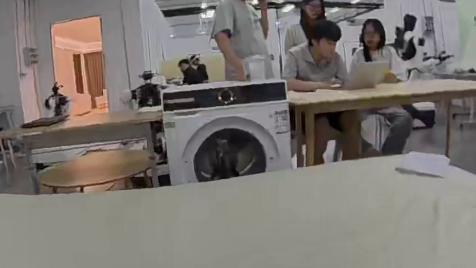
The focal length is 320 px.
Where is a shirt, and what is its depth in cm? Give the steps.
Pixel: (233, 18)
Edges: (216, 8), (267, 49)
Size in the image = √((267 − 216)² + (49 − 8)²) = 65 px
Real size ≈ 43.5 cm
Distance from the camera = focal length × real size ÷ size in the image = 320 × 43.5 ÷ 65 = 214.2 cm
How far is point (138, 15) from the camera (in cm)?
599.3
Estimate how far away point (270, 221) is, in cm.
67.1
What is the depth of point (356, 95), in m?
1.540
